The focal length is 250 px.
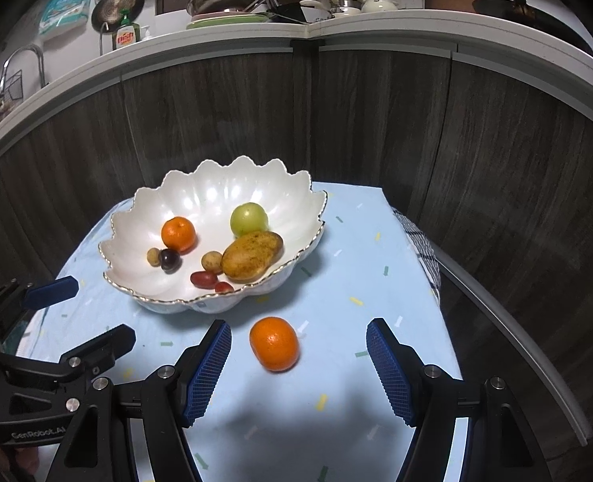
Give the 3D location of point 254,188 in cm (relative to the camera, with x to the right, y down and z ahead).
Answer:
(-6.5, -8.2, 37.1)

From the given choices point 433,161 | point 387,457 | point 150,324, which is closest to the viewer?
point 387,457

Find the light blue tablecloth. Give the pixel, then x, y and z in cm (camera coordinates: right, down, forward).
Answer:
[374, 262], at (9.4, 2.5, 28.4)

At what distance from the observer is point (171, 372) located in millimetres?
69

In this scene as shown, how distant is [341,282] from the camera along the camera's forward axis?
10.40 inches

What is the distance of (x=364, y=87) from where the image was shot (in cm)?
38.9

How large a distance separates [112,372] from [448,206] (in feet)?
1.62

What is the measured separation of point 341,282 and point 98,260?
0.36 m

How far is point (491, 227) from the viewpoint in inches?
10.48

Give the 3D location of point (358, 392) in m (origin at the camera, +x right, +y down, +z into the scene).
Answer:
(0.052, 0.124, 0.169)

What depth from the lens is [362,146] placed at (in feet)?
1.52

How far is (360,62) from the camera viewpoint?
368 millimetres

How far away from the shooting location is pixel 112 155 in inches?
15.94

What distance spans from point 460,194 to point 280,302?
29.9cm

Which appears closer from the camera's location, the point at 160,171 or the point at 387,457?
the point at 387,457

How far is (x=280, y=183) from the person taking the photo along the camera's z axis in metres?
0.35

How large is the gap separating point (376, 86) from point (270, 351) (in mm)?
446

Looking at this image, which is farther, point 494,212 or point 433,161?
point 433,161
